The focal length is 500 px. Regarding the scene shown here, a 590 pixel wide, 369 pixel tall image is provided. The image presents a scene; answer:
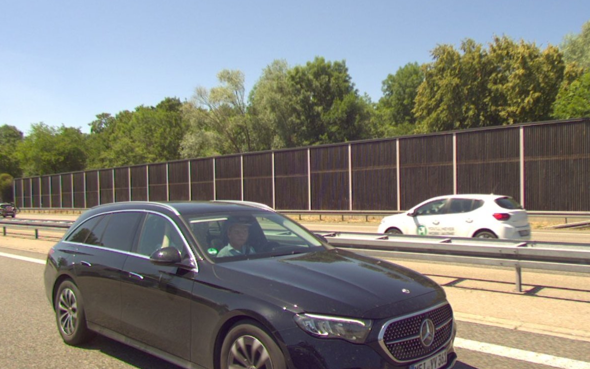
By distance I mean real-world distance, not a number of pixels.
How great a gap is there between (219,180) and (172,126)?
2879 cm

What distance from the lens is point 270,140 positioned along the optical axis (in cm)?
5995

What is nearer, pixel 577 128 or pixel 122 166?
pixel 577 128

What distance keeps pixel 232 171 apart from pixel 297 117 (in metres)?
13.6

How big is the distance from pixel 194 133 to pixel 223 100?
684 inches

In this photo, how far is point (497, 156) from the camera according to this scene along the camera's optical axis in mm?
27380

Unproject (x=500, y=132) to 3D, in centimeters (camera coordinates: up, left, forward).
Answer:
(285, -1152, 2725)

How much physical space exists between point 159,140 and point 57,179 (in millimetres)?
16024

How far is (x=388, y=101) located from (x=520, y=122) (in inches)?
1510

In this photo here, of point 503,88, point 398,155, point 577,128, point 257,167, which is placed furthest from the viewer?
point 257,167

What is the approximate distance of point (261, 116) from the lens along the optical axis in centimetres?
6101

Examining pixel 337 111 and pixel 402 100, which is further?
pixel 402 100

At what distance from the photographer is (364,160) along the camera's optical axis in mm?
33930

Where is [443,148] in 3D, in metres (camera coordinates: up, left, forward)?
(2.09, -9.04, 29.68)

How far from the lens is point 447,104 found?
29856 millimetres

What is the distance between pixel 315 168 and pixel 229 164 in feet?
33.7

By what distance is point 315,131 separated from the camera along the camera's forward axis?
54653mm

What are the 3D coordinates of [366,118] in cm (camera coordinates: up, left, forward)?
(704, -792, 5461)

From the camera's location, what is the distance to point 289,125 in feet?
182

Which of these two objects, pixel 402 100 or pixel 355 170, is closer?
pixel 355 170

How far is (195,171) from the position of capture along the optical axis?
4815 cm

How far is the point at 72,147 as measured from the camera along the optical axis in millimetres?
77142

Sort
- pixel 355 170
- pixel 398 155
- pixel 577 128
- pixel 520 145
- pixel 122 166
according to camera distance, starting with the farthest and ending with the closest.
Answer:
pixel 122 166 → pixel 355 170 → pixel 398 155 → pixel 520 145 → pixel 577 128
